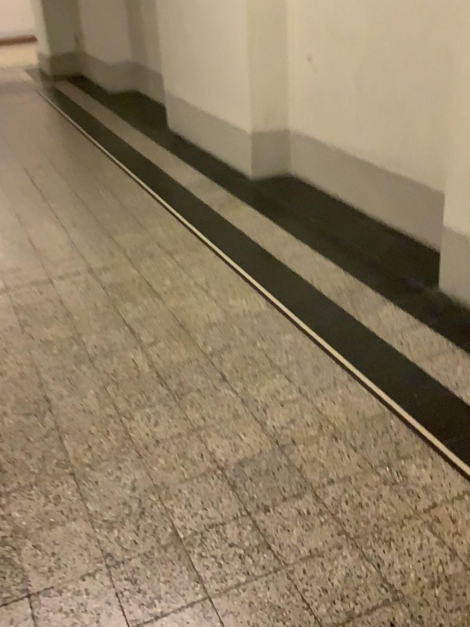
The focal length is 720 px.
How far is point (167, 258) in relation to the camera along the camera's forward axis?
11.3 ft

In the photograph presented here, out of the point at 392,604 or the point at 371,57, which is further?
the point at 371,57

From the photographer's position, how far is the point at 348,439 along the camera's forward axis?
87.3 inches

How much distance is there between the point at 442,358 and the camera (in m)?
2.54

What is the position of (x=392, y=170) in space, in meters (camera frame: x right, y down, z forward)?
(0.78, -0.71, 3.56)

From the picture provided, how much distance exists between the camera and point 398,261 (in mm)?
3248

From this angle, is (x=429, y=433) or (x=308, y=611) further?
(x=429, y=433)

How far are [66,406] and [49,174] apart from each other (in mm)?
2640

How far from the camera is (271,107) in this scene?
4377mm

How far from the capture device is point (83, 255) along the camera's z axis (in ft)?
11.6

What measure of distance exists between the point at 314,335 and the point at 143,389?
2.25ft

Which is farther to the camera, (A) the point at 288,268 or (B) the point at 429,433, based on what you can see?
(A) the point at 288,268

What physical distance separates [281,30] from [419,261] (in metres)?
1.81

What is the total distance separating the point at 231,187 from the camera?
168 inches

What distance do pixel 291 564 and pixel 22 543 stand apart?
70cm

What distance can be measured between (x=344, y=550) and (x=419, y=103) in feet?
7.02

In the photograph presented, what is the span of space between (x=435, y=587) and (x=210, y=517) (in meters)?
0.59

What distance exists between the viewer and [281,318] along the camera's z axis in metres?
2.87

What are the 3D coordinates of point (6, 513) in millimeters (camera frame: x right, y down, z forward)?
(-637, 555, 2019)

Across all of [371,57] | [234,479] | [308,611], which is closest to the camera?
[308,611]

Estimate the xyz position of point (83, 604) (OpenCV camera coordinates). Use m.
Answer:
(-0.36, 0.69, 1.75)

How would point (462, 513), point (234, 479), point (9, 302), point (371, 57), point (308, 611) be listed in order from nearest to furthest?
1. point (308, 611)
2. point (462, 513)
3. point (234, 479)
4. point (9, 302)
5. point (371, 57)

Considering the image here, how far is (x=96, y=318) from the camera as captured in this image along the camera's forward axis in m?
2.95
